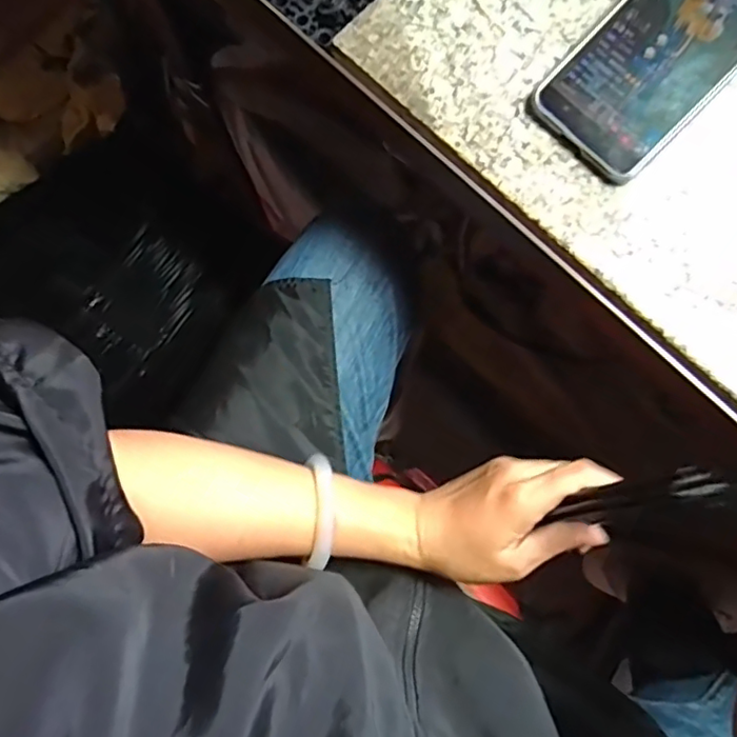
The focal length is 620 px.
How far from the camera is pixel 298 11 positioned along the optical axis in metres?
0.388

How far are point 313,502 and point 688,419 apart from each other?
621 millimetres

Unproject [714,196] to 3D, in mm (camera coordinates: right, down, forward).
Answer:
(196, -98, 346)

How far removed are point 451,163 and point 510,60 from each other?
0.237 feet

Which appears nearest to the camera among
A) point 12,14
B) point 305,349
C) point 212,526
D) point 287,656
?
point 287,656

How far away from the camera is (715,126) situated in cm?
35.2

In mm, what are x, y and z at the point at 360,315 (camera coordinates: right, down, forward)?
(-6, -43, 502)

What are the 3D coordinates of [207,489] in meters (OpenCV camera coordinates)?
(-0.086, 0.064, 0.335)

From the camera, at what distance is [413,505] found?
0.387 meters

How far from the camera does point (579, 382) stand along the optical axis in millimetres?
907

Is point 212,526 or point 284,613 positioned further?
point 212,526

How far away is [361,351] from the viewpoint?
508mm

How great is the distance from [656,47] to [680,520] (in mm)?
650

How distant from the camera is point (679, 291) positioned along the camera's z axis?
1.108 ft

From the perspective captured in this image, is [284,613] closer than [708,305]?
Yes

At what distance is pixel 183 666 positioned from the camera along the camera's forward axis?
0.211 m

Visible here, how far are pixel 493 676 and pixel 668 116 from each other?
0.327 meters

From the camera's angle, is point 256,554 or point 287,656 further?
point 256,554

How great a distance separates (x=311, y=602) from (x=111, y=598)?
8.5cm

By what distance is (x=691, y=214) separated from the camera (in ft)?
1.132

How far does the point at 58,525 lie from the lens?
247 mm

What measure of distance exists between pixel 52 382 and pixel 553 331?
2.518 feet

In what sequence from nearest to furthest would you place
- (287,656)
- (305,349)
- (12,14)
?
(287,656) → (305,349) → (12,14)
